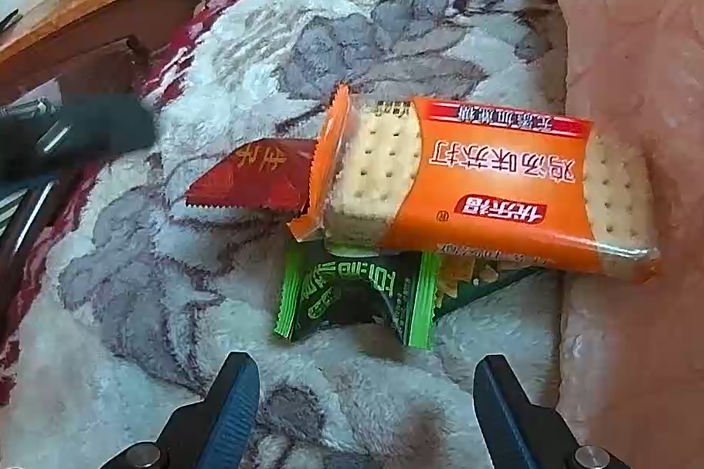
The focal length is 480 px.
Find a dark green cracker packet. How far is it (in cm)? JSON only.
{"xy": [333, 286], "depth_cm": 15.9}
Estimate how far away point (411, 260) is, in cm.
15.8
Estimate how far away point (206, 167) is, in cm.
24.3
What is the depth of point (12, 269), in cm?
29.2
